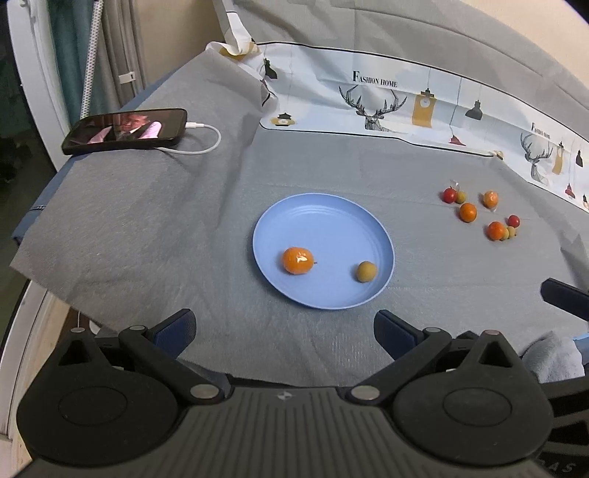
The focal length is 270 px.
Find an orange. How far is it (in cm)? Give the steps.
Pixel: (297, 259)
Endpoints: (282, 260), (313, 260)
Apparent size = 313 − 282 = 31 px
Physical size ≈ 4.0 cm
Distance = focal length × physical size ÷ apparent size = 270 × 4.0 ÷ 31 = 34.8 cm
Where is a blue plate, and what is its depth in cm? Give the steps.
Pixel: (340, 233)
Endpoints: (256, 223), (390, 279)
Apparent size = √((390 − 256)² + (279 − 223)²) = 145 px
Physical size ≈ 19.8 cm
Distance = focal length × physical size ÷ apparent size = 270 × 19.8 ÷ 145 = 36.9 cm
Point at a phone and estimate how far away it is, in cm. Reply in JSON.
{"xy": [142, 128], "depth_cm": 27.0}
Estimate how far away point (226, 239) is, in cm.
36.7
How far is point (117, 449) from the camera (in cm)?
3.4
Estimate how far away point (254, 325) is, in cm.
31.4
